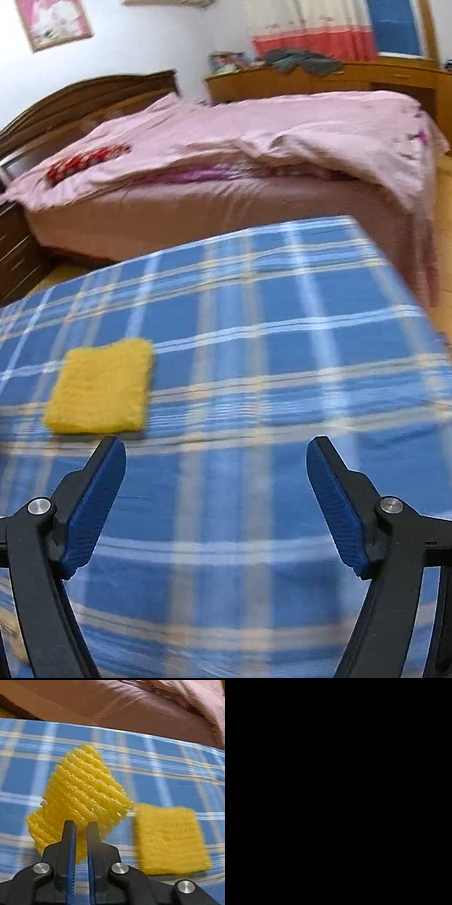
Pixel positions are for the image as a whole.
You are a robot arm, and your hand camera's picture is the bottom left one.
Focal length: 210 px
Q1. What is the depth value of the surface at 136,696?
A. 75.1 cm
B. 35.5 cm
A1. A.

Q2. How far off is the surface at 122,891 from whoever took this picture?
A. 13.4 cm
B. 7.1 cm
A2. B.

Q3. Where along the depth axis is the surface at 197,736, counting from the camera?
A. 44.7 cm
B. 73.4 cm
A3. B.

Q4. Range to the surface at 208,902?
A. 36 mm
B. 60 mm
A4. B.

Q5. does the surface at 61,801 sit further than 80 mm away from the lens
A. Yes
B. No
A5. A.

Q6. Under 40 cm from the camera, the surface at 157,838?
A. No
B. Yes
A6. B.

